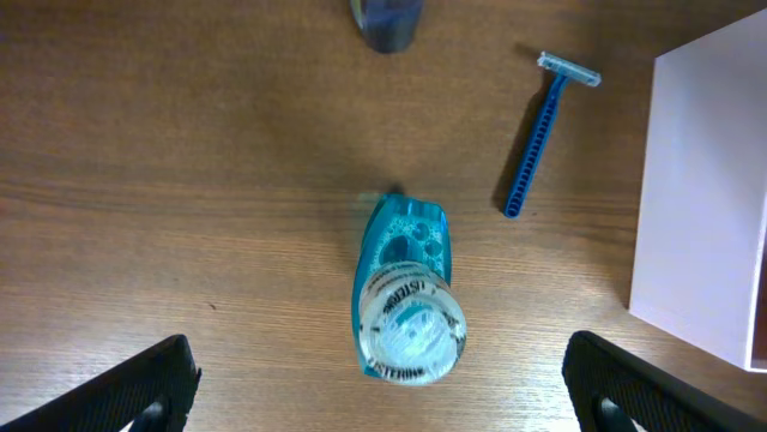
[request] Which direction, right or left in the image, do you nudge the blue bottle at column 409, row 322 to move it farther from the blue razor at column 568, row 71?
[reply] left
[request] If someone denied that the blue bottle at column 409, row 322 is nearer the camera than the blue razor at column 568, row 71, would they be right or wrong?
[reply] wrong
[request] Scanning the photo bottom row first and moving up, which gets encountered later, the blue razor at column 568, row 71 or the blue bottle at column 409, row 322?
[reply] the blue razor
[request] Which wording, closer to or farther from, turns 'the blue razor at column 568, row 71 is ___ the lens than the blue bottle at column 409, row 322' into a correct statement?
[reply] farther from
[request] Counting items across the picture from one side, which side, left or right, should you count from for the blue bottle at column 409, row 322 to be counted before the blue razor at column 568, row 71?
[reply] left
